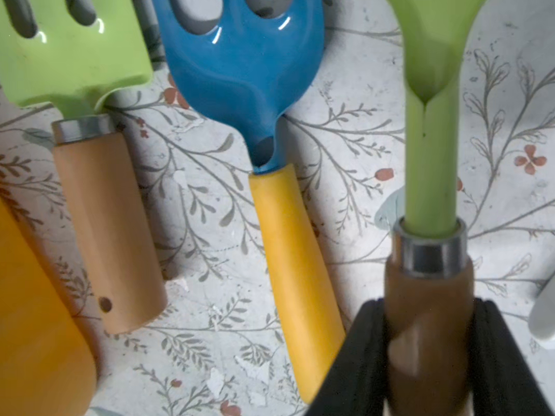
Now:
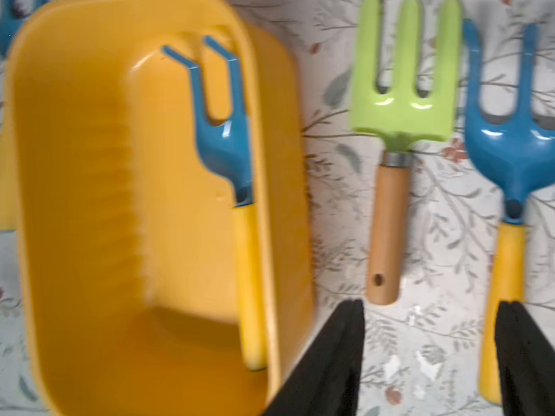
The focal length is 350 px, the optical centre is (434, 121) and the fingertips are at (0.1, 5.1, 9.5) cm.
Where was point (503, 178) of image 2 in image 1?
[240, 110]
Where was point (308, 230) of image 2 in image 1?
[38, 255]
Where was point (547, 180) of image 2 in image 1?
[295, 95]
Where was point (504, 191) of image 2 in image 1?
[242, 129]
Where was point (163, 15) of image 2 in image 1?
out of view
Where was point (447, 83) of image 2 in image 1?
out of view
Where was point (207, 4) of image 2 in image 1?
out of view
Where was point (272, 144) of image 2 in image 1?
out of view
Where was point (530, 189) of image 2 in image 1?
[279, 115]
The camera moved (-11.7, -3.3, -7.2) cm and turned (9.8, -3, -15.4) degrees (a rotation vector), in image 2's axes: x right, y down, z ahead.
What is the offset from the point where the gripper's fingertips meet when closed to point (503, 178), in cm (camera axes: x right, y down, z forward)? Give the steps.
Same point in image 1: (240, 110)
Lens distortion: small
Corrected for the turn = (240, 110) rotated by (-9.8, 3, 15.4) degrees = (265, 121)
Parallax in x = 265 - 503 = -238 px
Pixels from centre = 265 - 434 = -169 px
Depth = (focal length * move right - pixels from centre * move ahead) / parallax = (350 * (-11.7) - (-169) * (-7.2)) / (-238) = (-4095 - 1216.8) / (-238) = -5311.8 / (-238) = 22.3 cm
Right of the camera ≈ 4.4 cm
Down from the camera ≈ 3.4 cm
From the fingertips = (right, down, depth) - fingertips = (4.4, 3.4, 22.3) - (0.1, 5.1, 9.5) = (4.3, -1.7, 12.8) cm
Between the fingers? no
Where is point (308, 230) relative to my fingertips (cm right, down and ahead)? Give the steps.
Same point in image 1: (38, 255)
Lens distortion: small
Corrected for the turn = (38, 255) rotated by (-9.8, 3, 15.4) degrees = (29, 206)
Parallax in x = 29 - 308 = -279 px
Pixels from centre = 29 - 434 = -405 px
Depth = (focal length * move right - pixels from centre * move ahead) / parallax = (350 * (-11.7) - (-405) * (-7.2)) / (-279) = (-4095 - 2916) / (-279) = -7011 / (-279) = 25.1 cm
Right of the camera ≈ -9.0 cm
Down from the camera ≈ 7.3 cm
From the fingertips = (right, down, depth) - fingertips = (-9.0, 7.3, 25.1) - (0.1, 5.1, 9.5) = (-9.1, 2.2, 15.6) cm
Between the fingers? no
